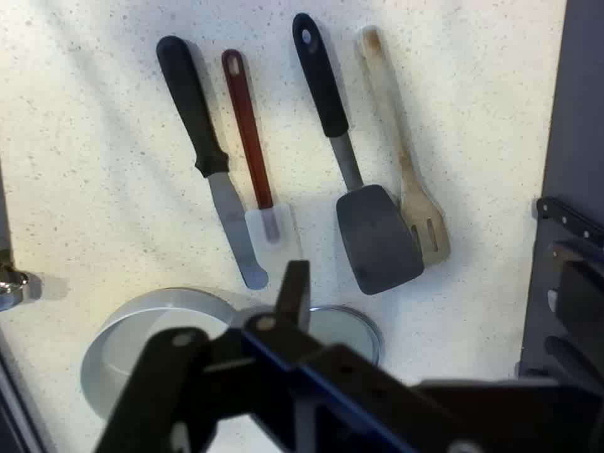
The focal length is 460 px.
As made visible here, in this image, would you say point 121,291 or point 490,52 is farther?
point 121,291

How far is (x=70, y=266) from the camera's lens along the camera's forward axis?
0.508 meters

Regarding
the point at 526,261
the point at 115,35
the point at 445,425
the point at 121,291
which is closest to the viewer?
the point at 445,425

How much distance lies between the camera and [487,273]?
59.2 cm

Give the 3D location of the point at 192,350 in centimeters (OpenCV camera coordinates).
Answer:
(-2.4, 2.8, 10.6)

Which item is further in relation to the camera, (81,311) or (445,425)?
(81,311)

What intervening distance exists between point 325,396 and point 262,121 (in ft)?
1.340

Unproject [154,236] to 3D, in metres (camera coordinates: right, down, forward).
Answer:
(-0.154, 0.010, 0.504)

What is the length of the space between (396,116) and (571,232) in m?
0.246

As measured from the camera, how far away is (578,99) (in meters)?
0.463

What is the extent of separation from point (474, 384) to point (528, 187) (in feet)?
1.700

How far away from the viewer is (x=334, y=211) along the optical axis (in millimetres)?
522

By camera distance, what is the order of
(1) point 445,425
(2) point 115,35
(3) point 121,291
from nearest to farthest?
(1) point 445,425 < (2) point 115,35 < (3) point 121,291

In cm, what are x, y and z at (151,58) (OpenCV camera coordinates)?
(-13.4, -15.2, 43.1)

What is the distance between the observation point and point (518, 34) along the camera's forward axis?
0.462m

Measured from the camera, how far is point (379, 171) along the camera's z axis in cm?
50.9

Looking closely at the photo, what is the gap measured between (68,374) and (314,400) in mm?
568

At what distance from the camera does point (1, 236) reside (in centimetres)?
48.6

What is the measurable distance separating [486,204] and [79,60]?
453 mm

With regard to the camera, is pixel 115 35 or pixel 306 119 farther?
pixel 306 119

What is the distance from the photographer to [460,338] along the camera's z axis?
635 mm

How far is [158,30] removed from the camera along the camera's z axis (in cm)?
42.2

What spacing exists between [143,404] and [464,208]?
0.511 m
